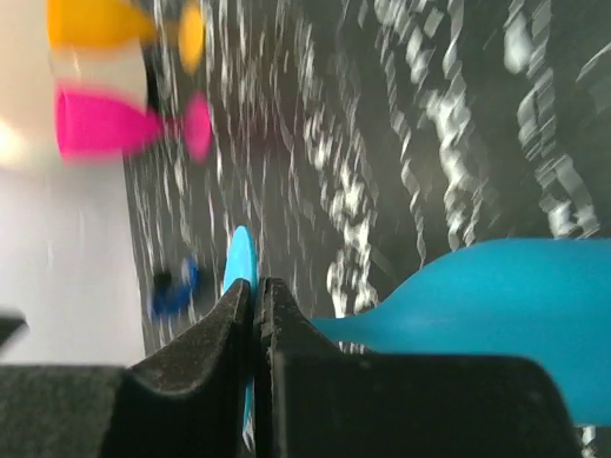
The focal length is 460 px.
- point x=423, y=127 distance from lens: 324 mm
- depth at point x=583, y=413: 175 mm
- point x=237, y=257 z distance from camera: 176 mm
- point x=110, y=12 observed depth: 498 mm
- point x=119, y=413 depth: 31 mm
